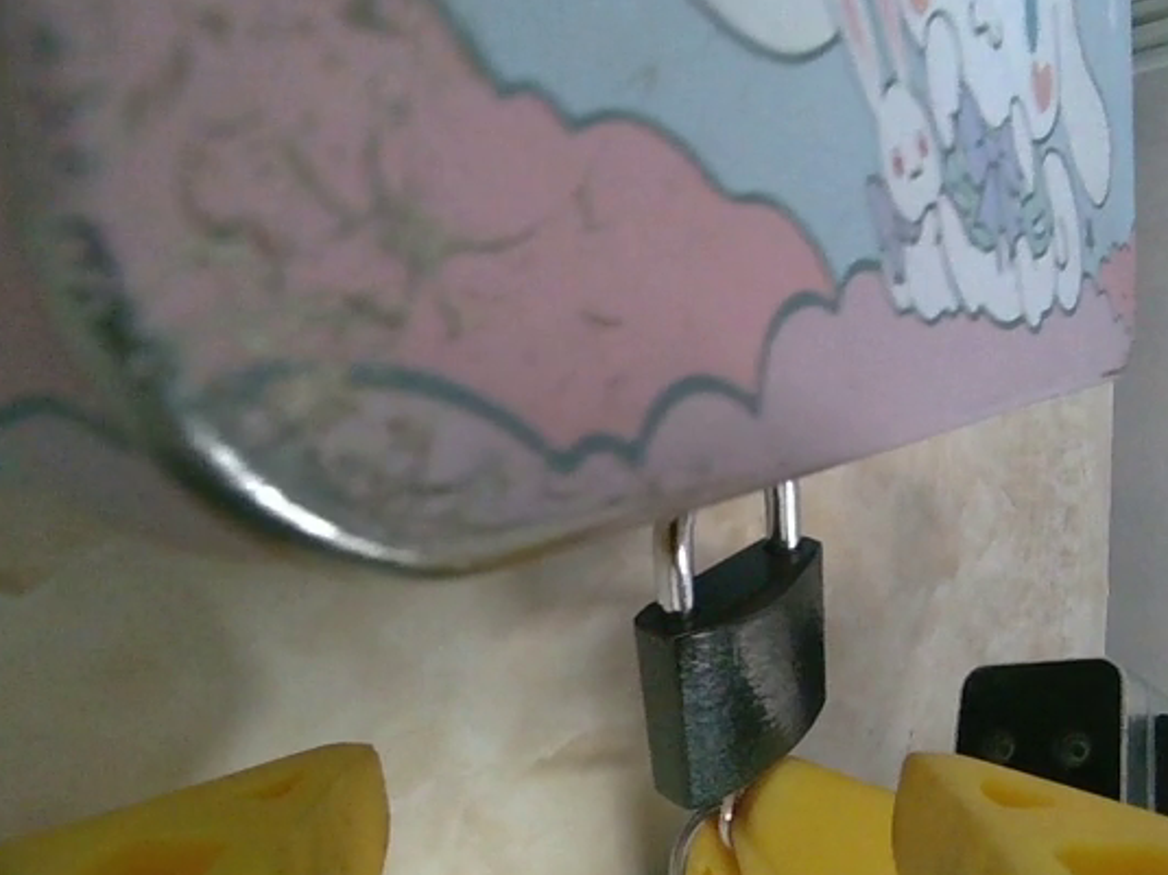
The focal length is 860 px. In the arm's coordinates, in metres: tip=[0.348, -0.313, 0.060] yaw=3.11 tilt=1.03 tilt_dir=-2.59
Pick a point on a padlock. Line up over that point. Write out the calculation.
Padlock: at (732, 684)
Spot straight below the gripper: (388, 728)
Error right in the picture ≈ 0.025 m
Error up in the picture ≈ 0.008 m
Picture right, in the arm's axes = (cos(yaw), sin(yaw)) = (cos(3.11), sin(3.11)) = (-1.000, 0.032)
Picture up, in the arm's axes = (-sin(yaw), cos(yaw)) = (-0.032, -1.000)
Move = error right × picture right + error up × picture up = 0.025 × (-1.000, 0.032) + 0.008 × (-0.032, -1.000) = (-0.025, -0.007) m
Goal = tip + move = (0.348, -0.313) + (-0.025, -0.007) = (0.323, -0.320) m
Length of the move = √((-0.025)² + (-0.007)²) = 0.026 m
Lined up already (within 0.02 m)? 0.026 ≥ 0.02, so no
